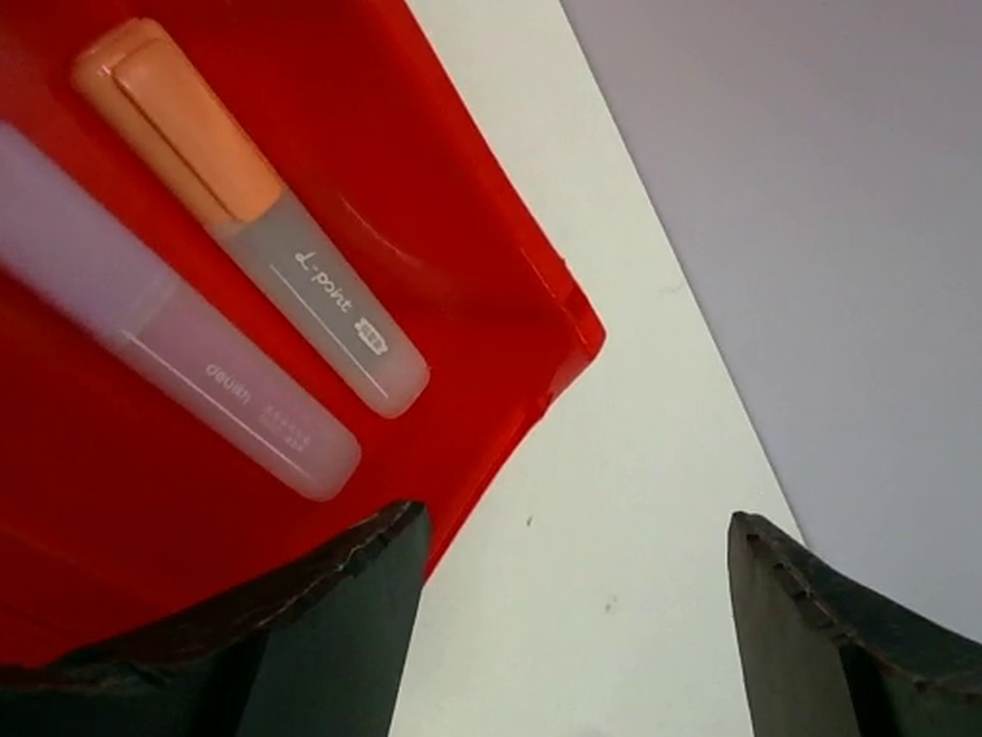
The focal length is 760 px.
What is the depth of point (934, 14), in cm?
21.8
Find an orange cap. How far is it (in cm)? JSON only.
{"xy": [134, 74], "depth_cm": 15.9}
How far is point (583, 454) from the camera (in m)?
0.333
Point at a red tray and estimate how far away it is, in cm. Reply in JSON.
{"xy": [126, 514], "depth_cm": 18.7}
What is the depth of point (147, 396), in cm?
18.5
